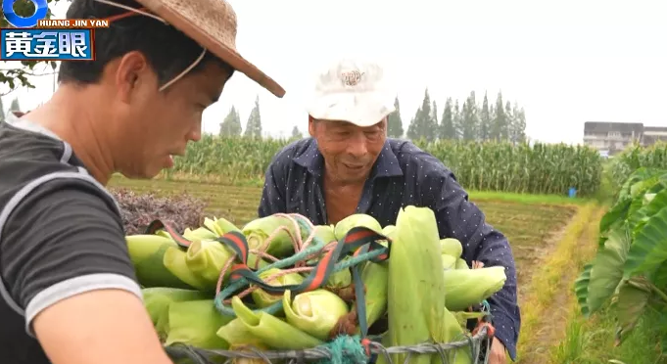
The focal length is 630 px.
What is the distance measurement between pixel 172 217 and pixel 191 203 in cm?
120

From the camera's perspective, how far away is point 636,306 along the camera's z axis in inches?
190

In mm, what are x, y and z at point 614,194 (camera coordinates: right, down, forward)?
(8643, 377, 19119)

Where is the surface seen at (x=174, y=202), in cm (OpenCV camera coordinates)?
(-163, 21, 651)

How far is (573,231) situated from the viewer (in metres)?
12.6

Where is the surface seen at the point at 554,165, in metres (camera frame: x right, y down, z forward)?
(7.74, -0.56, 21.78)

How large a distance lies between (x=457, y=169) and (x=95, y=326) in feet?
74.5

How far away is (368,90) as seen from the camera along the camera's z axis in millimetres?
2190

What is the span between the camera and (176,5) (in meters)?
1.11

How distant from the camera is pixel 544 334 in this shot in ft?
19.3

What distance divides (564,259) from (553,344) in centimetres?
380

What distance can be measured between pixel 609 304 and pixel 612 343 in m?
0.93

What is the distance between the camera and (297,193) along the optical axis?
2.55 meters

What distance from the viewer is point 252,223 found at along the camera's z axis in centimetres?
128

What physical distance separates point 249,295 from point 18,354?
367 mm

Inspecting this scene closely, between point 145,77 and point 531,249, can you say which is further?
point 531,249

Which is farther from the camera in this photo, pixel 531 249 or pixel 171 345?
pixel 531 249

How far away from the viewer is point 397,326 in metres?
1.07

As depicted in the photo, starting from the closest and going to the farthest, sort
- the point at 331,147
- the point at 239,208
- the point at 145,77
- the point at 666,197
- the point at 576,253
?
the point at 145,77
the point at 331,147
the point at 666,197
the point at 576,253
the point at 239,208

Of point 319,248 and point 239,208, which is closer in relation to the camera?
point 319,248

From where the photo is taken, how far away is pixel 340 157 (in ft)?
7.59

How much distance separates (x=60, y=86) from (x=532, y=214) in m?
16.1

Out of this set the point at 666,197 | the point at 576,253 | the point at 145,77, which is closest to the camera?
the point at 145,77
